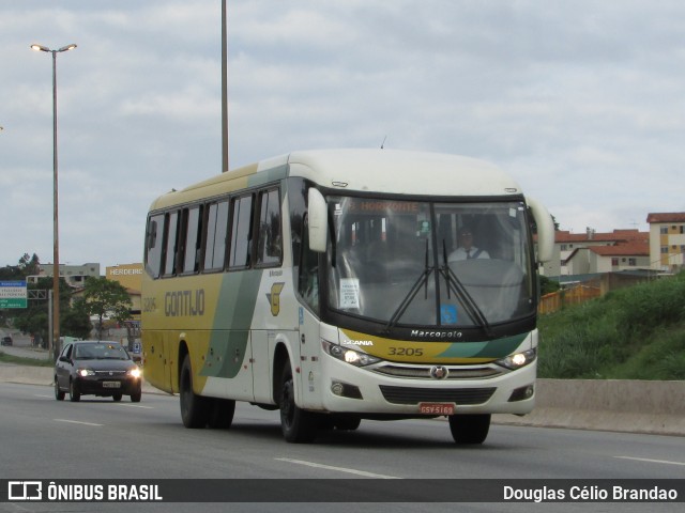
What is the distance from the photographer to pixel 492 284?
662 inches

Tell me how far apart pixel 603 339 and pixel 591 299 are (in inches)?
439

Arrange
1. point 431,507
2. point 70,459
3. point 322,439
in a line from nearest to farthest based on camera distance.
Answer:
point 431,507, point 70,459, point 322,439

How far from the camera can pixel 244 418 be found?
1023 inches

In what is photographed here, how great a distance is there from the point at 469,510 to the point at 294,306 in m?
7.03

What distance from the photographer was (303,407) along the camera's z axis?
1705 centimetres

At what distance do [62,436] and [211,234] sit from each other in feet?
12.5

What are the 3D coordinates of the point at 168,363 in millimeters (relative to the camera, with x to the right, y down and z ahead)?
(-2787, 1724, 23594)

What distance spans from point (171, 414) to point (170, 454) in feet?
38.8

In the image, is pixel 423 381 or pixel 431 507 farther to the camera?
pixel 423 381

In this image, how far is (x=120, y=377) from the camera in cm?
3584

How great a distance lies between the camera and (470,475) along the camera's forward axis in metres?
13.4

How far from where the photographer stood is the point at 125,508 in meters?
11.2

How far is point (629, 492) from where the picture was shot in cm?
1180

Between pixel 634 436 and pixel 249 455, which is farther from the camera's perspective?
pixel 634 436

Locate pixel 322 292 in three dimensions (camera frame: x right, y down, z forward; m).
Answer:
(-0.22, 0.40, 16.56)

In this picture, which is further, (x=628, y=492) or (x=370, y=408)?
(x=370, y=408)

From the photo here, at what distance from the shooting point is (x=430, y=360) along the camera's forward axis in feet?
54.0

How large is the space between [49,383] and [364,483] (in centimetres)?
4535

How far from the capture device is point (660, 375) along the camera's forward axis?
27578 millimetres

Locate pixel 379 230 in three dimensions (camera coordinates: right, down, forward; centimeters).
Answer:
(42, -30, 1683)

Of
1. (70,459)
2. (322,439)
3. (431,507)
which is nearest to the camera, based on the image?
(431,507)

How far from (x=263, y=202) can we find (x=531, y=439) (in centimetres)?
467
